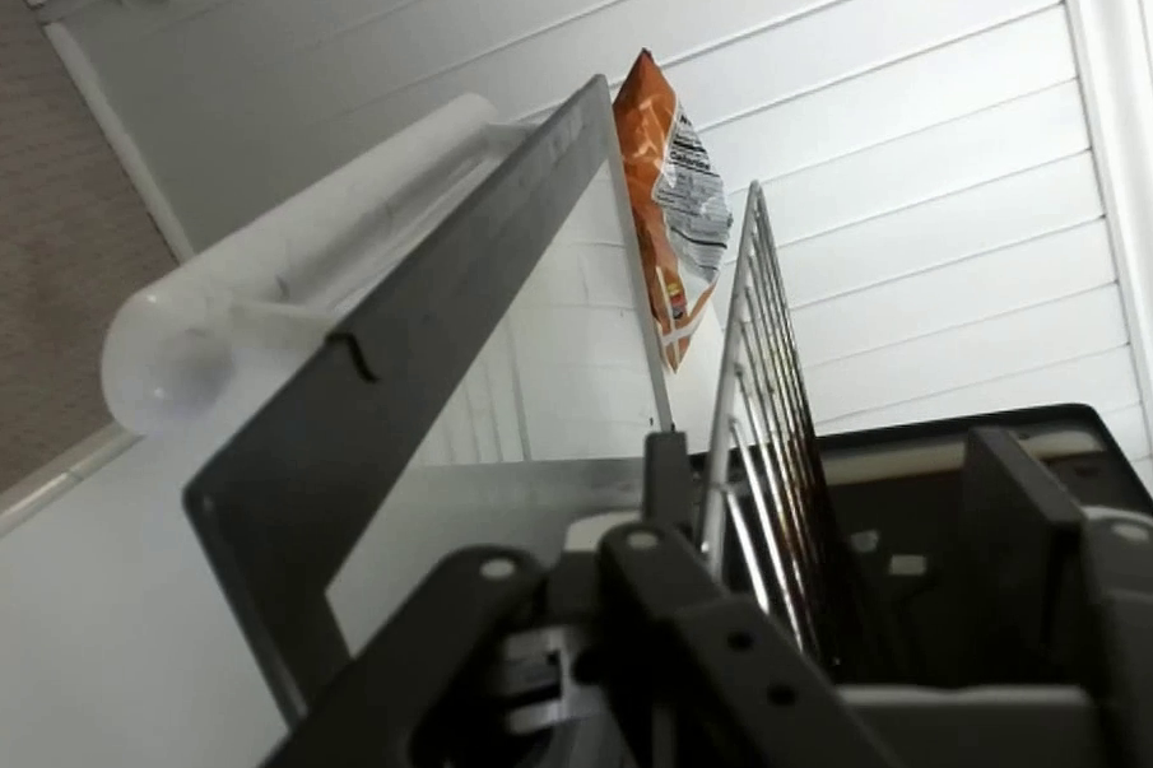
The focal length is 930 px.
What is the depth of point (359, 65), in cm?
113.8
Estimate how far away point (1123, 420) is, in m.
1.17
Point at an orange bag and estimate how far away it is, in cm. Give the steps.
Location: (666, 204)
Endpoints: (651, 55), (701, 319)
Span in pixels = sqrt((701 - 651)^2 + (319 - 55)^2) = 269 px
True span: about 14.1 cm
Distance = focal length * true span / span in pixels = 930 * 14.1 / 269 = 48.7 cm
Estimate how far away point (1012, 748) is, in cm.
8.9
